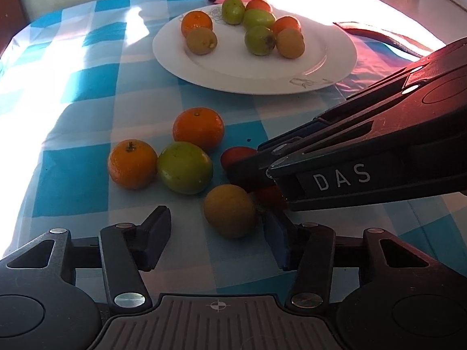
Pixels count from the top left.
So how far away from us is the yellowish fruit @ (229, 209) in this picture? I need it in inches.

6 inches

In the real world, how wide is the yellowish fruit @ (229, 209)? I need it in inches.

1 inch

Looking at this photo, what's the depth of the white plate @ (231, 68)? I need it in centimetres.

26 centimetres

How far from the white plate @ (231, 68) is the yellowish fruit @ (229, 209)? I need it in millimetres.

151 millimetres

